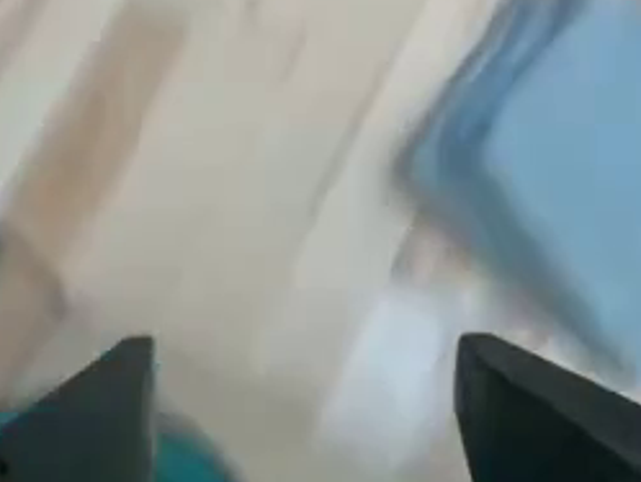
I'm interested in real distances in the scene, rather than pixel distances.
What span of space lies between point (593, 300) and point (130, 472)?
33.8cm

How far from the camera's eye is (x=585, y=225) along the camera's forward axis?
0.403 metres

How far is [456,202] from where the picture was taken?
39.9 centimetres

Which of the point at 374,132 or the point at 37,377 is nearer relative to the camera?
the point at 37,377

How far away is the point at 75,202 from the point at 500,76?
0.712ft

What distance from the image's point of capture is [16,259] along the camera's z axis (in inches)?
14.97

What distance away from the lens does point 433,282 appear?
0.411 metres

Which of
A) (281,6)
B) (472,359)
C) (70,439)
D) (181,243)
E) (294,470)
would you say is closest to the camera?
(70,439)

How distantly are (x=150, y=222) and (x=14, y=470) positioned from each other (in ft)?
1.092

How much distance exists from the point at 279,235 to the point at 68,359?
0.115 meters

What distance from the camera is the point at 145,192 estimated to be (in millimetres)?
396

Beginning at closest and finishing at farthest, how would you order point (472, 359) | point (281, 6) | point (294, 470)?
point (472, 359) → point (294, 470) → point (281, 6)

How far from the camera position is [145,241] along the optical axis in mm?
392

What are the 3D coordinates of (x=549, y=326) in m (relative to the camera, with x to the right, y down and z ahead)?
(0.108, 0.040, 0.415)

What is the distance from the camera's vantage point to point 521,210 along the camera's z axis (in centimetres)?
38.1

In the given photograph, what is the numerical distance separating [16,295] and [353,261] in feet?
0.525

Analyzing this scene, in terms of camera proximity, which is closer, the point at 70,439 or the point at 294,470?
the point at 70,439

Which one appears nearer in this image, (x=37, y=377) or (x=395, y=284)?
(x=37, y=377)

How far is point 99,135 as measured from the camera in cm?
39.7

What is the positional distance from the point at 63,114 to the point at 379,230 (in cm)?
16.4

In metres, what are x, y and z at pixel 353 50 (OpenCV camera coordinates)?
(0.016, -0.097, 0.426)

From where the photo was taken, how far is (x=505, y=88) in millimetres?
422

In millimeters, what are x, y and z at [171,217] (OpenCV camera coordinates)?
(-72, -11, 396)
